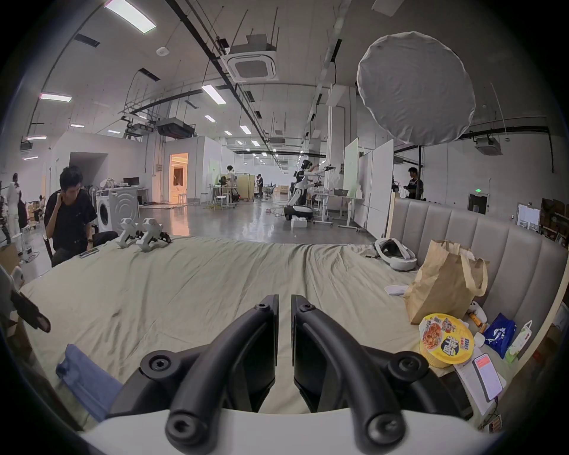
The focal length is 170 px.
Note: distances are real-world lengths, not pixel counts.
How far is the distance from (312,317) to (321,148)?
7.743 m

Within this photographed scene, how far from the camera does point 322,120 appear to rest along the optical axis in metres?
5.985

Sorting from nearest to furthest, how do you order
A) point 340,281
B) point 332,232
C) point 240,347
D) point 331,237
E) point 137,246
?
point 240,347
point 340,281
point 137,246
point 331,237
point 332,232

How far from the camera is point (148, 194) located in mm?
5449

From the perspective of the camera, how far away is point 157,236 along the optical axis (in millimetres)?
824

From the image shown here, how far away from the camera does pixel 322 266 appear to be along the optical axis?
0.748 meters

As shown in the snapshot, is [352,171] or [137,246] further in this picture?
[352,171]

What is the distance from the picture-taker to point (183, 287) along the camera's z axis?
49.3 centimetres

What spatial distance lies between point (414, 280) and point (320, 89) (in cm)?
588.6

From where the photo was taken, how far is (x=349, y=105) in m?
4.937

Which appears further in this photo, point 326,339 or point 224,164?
point 224,164

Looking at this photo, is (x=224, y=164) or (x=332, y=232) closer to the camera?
(x=332, y=232)

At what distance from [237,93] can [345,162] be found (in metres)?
3.852

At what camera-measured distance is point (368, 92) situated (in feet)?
2.543

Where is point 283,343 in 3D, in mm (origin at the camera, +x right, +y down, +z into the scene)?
(-3, 269, 335)

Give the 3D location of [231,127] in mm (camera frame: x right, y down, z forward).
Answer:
(-2381, -4557, 6542)

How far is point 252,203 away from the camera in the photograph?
656.7 cm

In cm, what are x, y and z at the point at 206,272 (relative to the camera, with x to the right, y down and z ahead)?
(-31.2, 17.7, 61.6)

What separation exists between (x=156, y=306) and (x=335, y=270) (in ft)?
2.278

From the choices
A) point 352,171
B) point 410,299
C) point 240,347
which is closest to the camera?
point 240,347

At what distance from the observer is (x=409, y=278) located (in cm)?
60.8

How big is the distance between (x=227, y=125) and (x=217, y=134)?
66.9 cm

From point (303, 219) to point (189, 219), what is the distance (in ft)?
9.454
